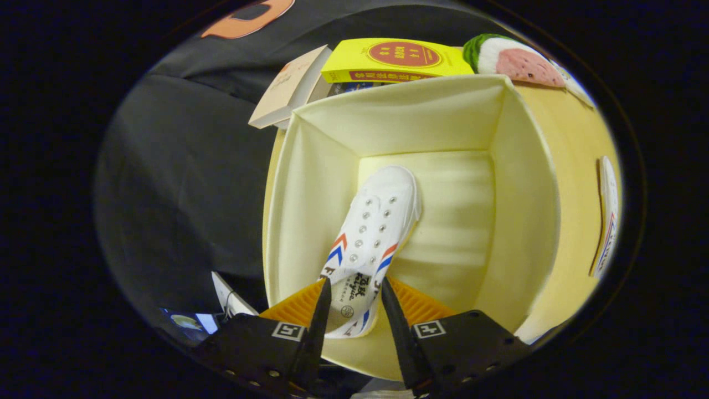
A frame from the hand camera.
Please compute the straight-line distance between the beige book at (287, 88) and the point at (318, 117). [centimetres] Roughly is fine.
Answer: 24 centimeters.
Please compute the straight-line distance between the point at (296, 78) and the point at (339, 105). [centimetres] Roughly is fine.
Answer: 28 centimeters.
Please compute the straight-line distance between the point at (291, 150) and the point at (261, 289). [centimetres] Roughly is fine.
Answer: 102 centimeters.
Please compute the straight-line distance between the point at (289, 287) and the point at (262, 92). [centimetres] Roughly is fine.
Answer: 78 centimeters.
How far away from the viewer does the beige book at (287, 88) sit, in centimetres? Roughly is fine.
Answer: 27 centimeters.
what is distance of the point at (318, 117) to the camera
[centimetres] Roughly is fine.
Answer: 15 centimeters.
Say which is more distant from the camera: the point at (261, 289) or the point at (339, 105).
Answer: The point at (261, 289).
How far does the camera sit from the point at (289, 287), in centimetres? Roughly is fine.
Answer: 16 centimeters.
